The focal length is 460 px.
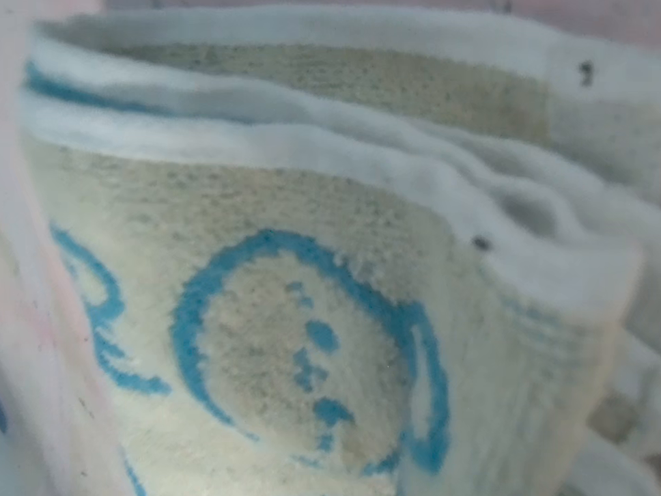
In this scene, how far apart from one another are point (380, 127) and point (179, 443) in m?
0.082

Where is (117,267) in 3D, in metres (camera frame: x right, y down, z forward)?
(-0.037, 0.003, 0.098)

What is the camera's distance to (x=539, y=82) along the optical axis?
60 millimetres

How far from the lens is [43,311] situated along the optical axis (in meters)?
0.208

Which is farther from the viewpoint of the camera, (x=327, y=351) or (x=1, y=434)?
(x=1, y=434)

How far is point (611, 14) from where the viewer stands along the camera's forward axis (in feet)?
0.176

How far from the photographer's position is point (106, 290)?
10.2 cm

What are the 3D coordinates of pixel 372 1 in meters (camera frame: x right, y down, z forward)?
(0.007, -0.039, 0.076)

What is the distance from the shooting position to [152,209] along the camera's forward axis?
8.8 cm

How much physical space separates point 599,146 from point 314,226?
0.149ft

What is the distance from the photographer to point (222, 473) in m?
0.113

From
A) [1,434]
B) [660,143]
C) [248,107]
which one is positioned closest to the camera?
[660,143]

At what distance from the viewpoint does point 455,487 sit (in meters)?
0.061

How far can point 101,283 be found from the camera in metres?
0.102

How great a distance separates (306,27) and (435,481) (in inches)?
2.63

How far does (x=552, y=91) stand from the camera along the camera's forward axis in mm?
59

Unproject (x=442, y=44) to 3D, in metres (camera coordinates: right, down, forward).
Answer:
(0.017, -0.028, 0.066)

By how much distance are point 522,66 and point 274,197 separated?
0.043m

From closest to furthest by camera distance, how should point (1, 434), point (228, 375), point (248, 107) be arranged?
point (248, 107)
point (228, 375)
point (1, 434)

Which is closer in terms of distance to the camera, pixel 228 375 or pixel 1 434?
pixel 228 375

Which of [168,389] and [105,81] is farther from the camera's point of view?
[168,389]

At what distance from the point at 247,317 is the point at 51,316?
5.60 inches

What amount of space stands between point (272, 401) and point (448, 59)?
0.068m
